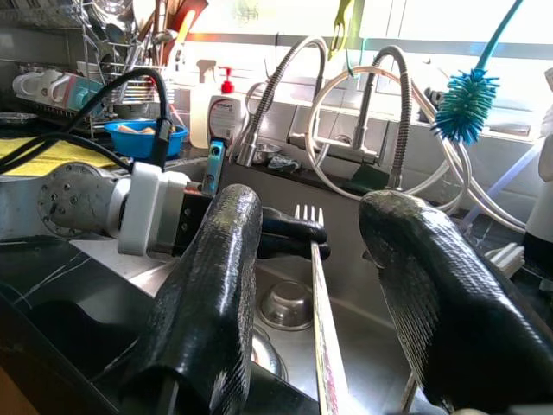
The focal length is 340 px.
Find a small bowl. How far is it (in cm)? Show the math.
Location: (287, 304)
Edges: (286, 281), (286, 329)
Size in pixels = 329 - 281 = 48 px
Real size ~ 9.4 cm
Depth = focal length * real size / size in pixels = 340 * 9.4 / 48 = 66.6 cm
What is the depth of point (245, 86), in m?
0.766
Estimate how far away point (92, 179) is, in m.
0.245
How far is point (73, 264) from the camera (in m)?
0.326
